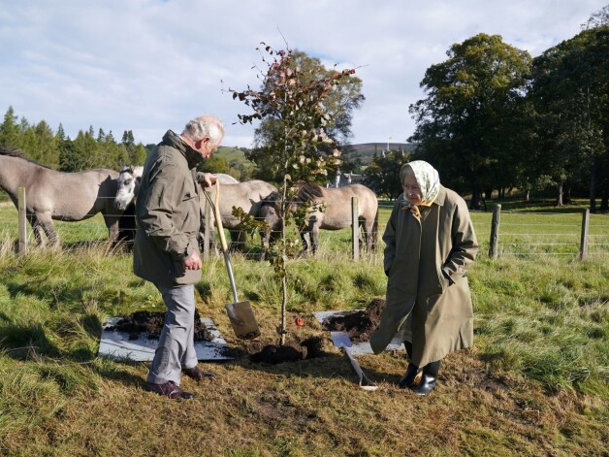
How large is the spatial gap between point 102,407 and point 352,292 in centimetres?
422

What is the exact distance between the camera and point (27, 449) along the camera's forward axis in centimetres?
311

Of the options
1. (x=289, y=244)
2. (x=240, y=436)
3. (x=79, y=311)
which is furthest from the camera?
(x=79, y=311)

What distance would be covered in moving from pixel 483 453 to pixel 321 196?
25.4ft

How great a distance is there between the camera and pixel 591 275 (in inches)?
353

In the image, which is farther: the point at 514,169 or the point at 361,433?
the point at 514,169

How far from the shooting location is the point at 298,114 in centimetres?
478

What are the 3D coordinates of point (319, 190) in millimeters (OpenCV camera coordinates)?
(314, -791, 10773)

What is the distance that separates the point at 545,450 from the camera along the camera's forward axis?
336cm

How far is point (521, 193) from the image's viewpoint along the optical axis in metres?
49.1

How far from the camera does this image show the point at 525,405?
13.2ft

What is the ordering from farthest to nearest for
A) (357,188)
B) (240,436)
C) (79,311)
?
(357,188), (79,311), (240,436)

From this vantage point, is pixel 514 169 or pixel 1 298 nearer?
pixel 1 298

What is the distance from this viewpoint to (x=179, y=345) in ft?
13.0

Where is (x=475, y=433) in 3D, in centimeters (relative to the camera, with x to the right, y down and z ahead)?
(119, 142, 357)

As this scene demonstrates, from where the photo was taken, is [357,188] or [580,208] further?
[580,208]

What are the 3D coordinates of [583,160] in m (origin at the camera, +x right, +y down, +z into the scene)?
(15.91, -3.88, 29.39)

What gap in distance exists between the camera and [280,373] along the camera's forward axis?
4504 mm

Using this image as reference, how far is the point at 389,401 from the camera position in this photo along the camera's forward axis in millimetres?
3985

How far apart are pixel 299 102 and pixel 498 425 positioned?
123 inches

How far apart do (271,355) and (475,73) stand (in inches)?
1359

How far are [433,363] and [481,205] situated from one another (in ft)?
122

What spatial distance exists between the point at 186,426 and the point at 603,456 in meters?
2.74
